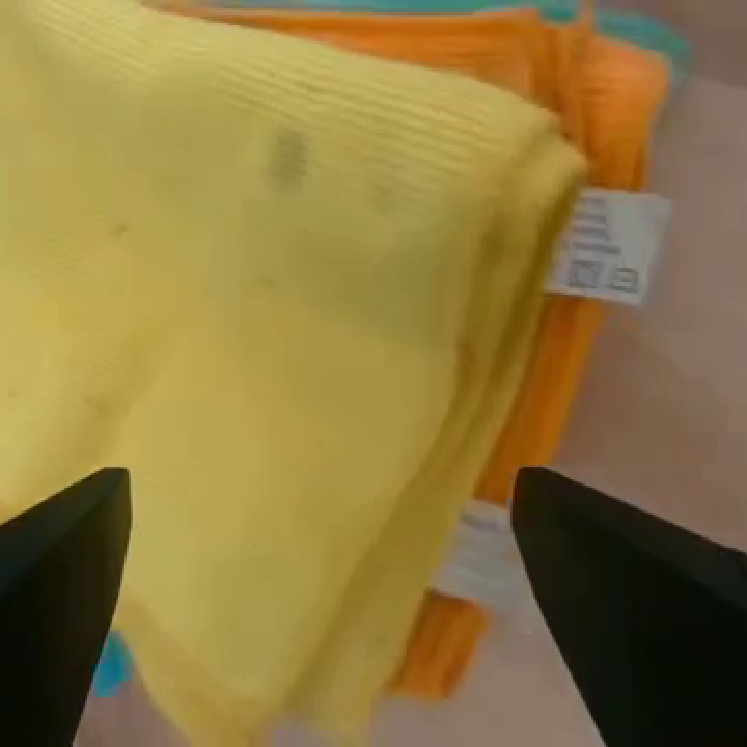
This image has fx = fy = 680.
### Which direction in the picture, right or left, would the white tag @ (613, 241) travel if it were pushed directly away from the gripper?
Right

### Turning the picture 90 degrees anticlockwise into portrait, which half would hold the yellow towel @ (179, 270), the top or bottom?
Bottom

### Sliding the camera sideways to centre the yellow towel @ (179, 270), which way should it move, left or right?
Left

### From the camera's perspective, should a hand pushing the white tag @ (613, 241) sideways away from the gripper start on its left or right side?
Left

